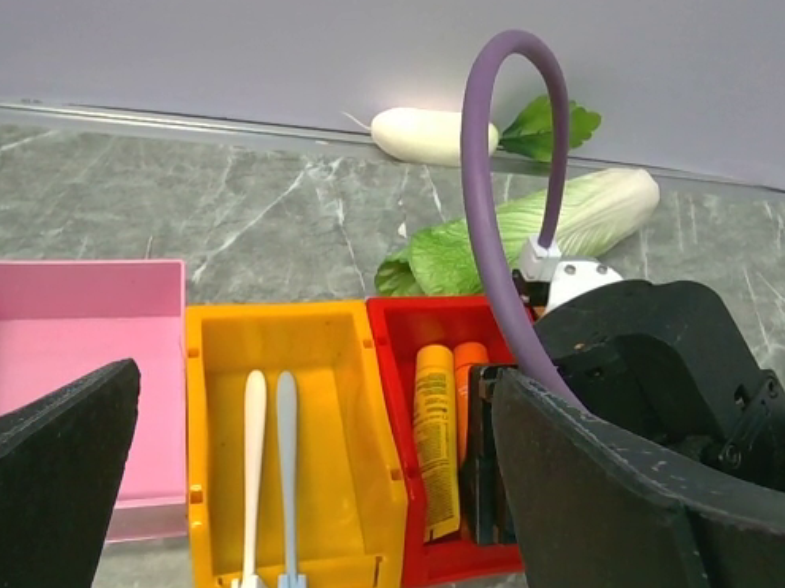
Q1. So how far away from us is the yellow bin at (349, 485) in this picture? I need it in centimetres.
A1. Close to 42.7 centimeters.

Q2. If I wanted my jaws lined up with the yellow bin at (349, 485), how far would I slide sideways? I need it in centimetres.
A2. It's 1.2 centimeters to the right.

